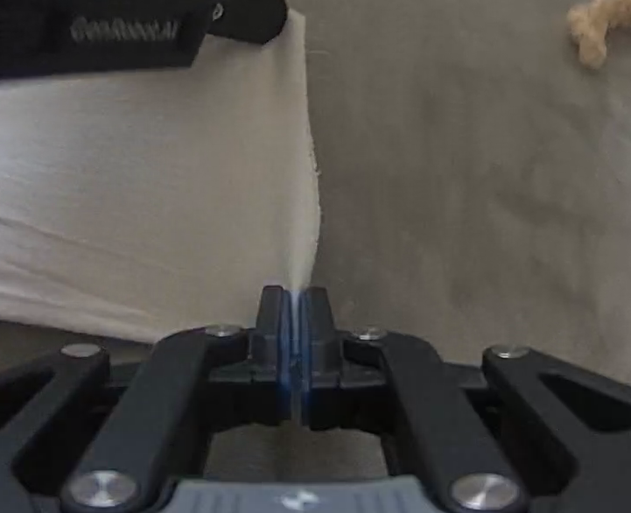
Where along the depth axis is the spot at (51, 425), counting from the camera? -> About 7.0 centimeters.
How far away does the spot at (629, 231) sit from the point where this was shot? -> About 19.5 centimeters.
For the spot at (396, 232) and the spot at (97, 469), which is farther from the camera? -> The spot at (396, 232).
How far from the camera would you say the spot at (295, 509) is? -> About 5.9 centimeters.
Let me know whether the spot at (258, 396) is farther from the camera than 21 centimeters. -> No.
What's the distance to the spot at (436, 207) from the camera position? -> About 19.5 centimeters.
